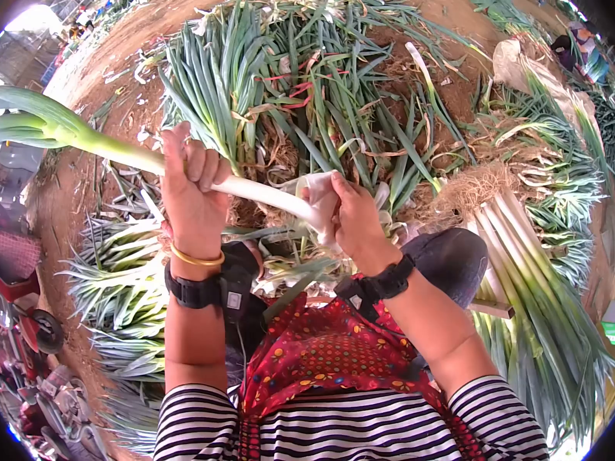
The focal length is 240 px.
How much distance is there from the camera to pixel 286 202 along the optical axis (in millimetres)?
285

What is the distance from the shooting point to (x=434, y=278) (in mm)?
396

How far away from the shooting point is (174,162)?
0.618 ft

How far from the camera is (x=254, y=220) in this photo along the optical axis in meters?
0.800

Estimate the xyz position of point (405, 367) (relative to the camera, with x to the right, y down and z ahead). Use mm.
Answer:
(155, 218, 304)

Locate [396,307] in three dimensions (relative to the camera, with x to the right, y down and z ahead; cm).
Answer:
(11.2, 9.8, 27.2)

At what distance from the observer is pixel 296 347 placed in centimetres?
37.0

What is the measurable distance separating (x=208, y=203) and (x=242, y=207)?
22.19 inches

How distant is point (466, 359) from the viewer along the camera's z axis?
21.1cm

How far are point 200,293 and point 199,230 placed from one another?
0.073 meters

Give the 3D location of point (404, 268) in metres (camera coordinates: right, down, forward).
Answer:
(0.119, 0.048, 0.271)

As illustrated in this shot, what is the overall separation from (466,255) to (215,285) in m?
0.409

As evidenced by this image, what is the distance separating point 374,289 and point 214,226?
21.0cm

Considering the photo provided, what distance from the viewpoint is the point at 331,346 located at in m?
0.355

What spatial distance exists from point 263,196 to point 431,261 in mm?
344

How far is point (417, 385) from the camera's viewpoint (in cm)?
21.9

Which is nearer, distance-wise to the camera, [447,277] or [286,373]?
[286,373]

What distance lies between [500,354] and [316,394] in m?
0.515

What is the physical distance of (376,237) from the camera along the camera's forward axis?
279 millimetres
